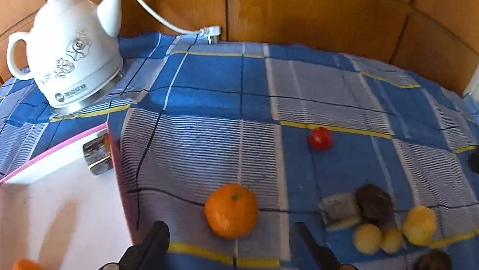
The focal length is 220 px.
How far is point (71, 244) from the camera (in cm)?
15.7
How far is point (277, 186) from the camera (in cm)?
20.1
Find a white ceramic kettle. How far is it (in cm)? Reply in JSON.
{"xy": [75, 61], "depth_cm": 21.4}
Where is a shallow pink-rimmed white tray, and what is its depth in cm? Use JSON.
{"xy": [59, 216], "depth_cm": 17.2}
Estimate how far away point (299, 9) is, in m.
0.322
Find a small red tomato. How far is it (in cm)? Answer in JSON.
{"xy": [319, 138], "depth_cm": 21.5}
